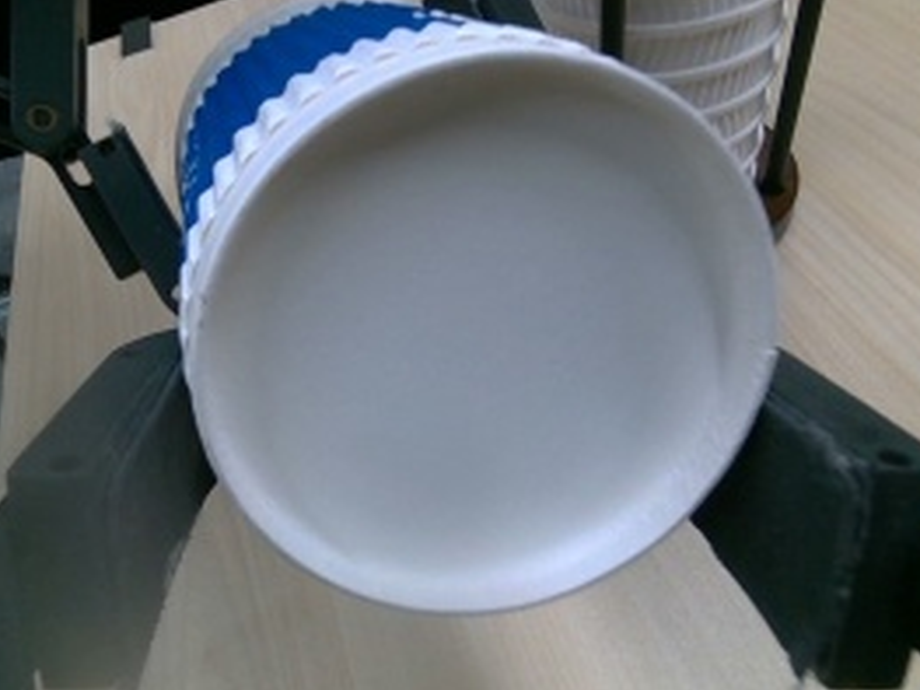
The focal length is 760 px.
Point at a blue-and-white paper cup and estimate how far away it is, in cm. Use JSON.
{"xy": [480, 302], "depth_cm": 7.5}
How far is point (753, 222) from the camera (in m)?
0.074
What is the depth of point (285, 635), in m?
0.214
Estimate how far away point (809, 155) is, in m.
0.296
